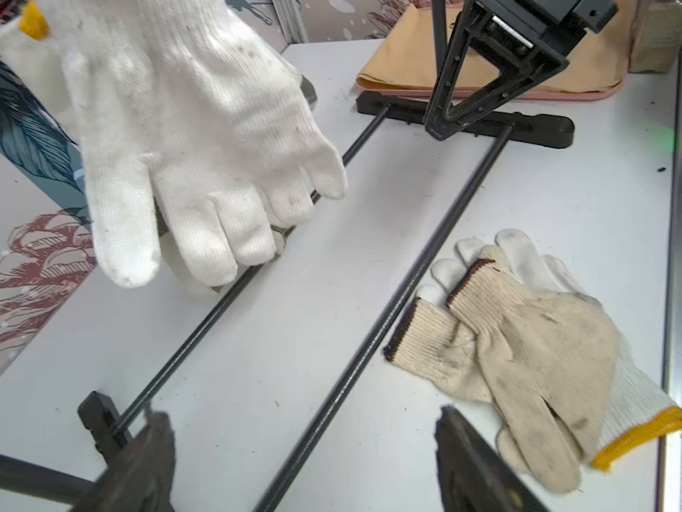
Question: The knitted glove at (195,130) sits on which side of the fingers, left or right?
Answer: left

Question: From the tips of the fingers, how far forward along the approach axis is the yellow cuff at (673,419)? (in mm) Roughly is fine. Just the number.
Answer: 108

Question: How far in the gripper's pointing direction does the knitted glove at (195,130) lie beyond the fingertips? (in mm) Roughly is fine. Just the number.
Answer: 158

Question: Left/right offset of the yellow cuff at (673,419) with respect to the end effector? (in mm) Roughly is fine. Just the number. Count right as positive.
Answer: 266

